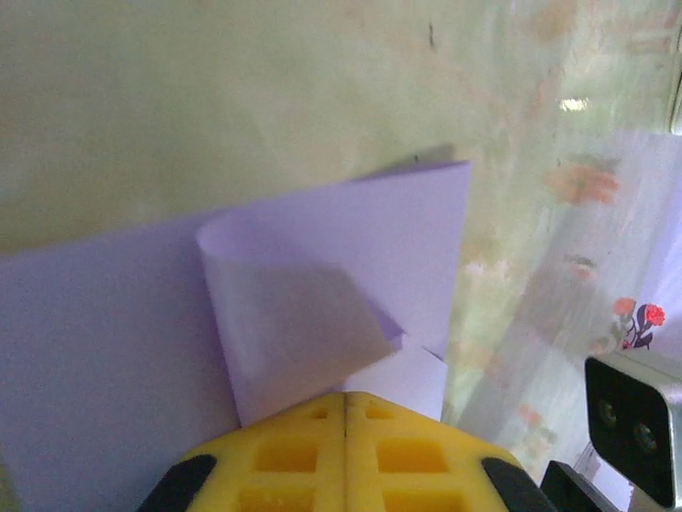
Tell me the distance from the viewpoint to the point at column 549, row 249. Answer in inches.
About 7in.
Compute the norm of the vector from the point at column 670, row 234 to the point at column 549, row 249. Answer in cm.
About 56cm.
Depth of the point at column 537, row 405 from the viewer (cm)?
About 26cm.
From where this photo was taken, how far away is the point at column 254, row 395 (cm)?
About 7cm.
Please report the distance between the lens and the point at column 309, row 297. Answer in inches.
About 3in.
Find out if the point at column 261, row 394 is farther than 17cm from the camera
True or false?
False.
